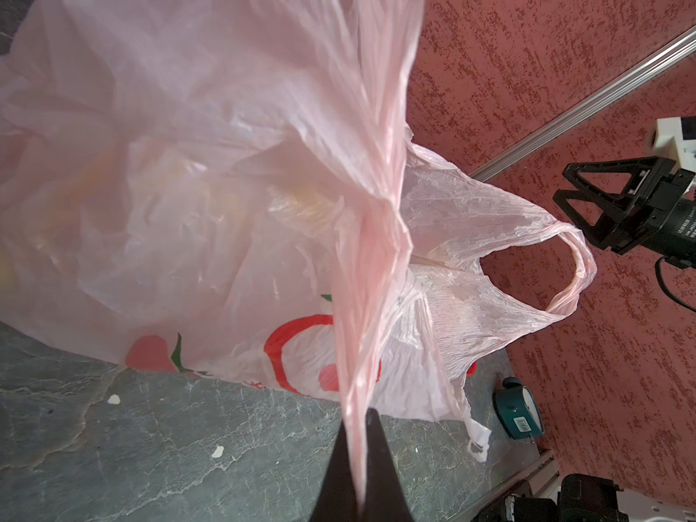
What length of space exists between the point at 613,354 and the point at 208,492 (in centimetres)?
81.1

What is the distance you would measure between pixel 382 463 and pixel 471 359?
0.198 metres

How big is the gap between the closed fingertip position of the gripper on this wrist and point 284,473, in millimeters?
208

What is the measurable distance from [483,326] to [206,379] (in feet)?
0.755

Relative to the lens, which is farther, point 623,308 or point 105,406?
point 623,308

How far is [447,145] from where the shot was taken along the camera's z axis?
2.735 ft

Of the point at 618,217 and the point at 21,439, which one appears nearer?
the point at 21,439

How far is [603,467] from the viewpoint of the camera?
0.606 m

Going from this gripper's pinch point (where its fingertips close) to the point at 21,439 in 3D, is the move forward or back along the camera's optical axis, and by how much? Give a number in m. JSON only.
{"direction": "forward", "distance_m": 0.074}

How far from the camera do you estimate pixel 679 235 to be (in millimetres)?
284

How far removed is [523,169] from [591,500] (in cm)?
76.7

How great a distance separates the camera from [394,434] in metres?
0.358

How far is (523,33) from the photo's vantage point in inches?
23.23

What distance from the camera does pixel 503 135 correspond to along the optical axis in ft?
2.718

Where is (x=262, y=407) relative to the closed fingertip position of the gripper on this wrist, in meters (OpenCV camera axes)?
(-0.079, 0.071, 0.168)

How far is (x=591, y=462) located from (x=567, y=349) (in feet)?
0.735

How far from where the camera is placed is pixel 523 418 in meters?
0.533

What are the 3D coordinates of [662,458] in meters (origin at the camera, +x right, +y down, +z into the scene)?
(0.618, 0.363, 0.549)

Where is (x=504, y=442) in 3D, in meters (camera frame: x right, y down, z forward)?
(0.295, 0.319, 0.540)

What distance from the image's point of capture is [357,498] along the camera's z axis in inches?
2.50

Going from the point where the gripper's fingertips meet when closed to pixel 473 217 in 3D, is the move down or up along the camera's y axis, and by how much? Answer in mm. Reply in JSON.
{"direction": "up", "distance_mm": 83}

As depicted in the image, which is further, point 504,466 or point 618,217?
point 504,466

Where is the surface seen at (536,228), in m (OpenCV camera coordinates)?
(0.145, -0.023, 0.219)

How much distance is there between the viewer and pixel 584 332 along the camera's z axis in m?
0.676

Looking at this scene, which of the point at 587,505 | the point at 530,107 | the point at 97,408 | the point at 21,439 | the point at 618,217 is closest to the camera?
the point at 21,439

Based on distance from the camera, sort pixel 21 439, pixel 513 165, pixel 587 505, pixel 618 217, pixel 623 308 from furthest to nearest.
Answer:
pixel 513 165
pixel 623 308
pixel 587 505
pixel 618 217
pixel 21 439

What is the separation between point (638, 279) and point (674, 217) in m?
0.476
